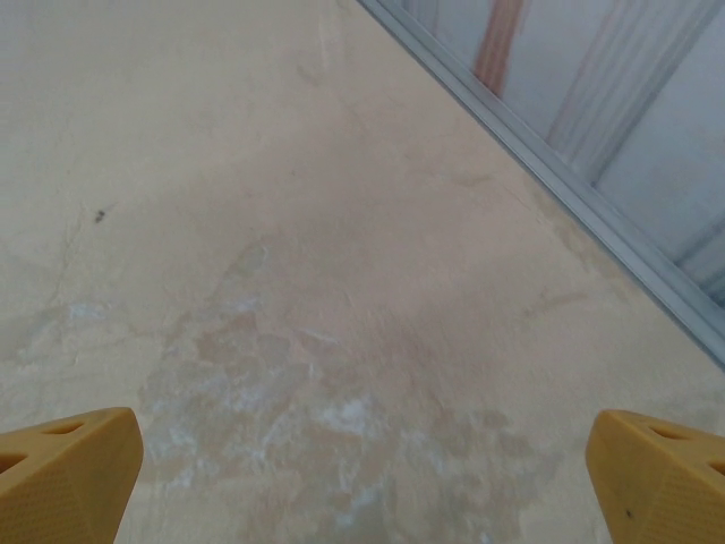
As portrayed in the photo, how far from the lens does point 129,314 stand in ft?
0.688

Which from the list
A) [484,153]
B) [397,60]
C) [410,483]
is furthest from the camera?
[397,60]

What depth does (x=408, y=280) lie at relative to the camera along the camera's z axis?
0.722 feet

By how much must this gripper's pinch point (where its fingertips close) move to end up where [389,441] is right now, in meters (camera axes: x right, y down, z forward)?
(0.011, 0.037, 0.090)

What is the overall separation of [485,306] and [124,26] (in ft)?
1.023

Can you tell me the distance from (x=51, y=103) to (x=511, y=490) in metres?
0.332

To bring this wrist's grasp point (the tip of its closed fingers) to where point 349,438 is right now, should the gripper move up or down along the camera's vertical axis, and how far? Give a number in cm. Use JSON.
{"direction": "down", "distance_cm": 3.6}

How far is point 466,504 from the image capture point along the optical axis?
6.79 inches

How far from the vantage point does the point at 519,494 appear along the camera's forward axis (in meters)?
0.174

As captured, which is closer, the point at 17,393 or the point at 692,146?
the point at 17,393

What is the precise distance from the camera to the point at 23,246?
227 millimetres

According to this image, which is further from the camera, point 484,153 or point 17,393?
point 484,153

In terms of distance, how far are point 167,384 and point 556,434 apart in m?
0.168

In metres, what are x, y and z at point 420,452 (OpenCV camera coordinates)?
(0.025, 0.075, 0.181)

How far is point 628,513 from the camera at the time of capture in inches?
3.19

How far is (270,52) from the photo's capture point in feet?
0.988

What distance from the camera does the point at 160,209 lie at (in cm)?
23.9

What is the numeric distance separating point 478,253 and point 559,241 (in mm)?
44

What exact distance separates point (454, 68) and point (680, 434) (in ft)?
1.135

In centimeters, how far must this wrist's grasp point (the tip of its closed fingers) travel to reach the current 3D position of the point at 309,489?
9.9

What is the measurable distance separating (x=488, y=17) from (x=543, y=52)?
0.057m

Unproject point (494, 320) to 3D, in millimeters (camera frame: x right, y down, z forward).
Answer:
(64, 24, 210)

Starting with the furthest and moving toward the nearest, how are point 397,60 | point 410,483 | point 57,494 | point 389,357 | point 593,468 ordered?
point 397,60
point 389,357
point 410,483
point 593,468
point 57,494

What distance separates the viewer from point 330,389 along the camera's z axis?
19.4cm

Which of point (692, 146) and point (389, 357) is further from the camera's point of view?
point (692, 146)

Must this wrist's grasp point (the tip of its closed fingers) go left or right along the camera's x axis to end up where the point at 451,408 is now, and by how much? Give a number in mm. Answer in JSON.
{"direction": "right", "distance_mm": 38}

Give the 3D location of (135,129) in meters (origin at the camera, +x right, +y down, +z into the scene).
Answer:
(-0.135, -0.084, 0.266)
